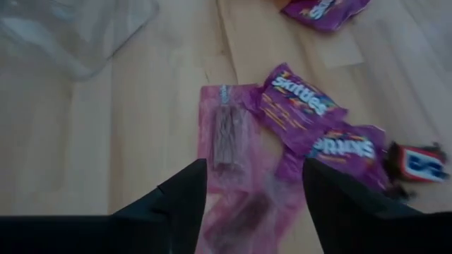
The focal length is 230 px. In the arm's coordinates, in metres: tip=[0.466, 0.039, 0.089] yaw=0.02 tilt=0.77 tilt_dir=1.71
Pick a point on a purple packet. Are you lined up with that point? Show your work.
Purple packet: pixel (226, 134)
Where the gripper would land, going straight down: (253, 193)
Gap right in the picture ≈ -0.024 m
Gap up in the picture ≈ 0.054 m
Picture right, in the arm's axes = (cos(yaw), sin(yaw)) = (cos(0.02), sin(0.02)) = (1.000, 0.020)
Picture up, in the arm's axes = (-sin(yaw), cos(yaw)) = (-0.020, 1.000)
Move = gap right × picture right + gap up × picture up = -0.024 × (1.000, 0.020) + 0.054 × (-0.020, 1.000) = (-0.025, 0.054) m
Goal = tip + move = (0.466, 0.039) + (-0.025, 0.054) = (0.441, 0.093) m
Length of the move = √((-0.025)² + 0.054²) = 0.060 m
Lined up (within 0.02 m)? 0.060 ≥ 0.02, so no
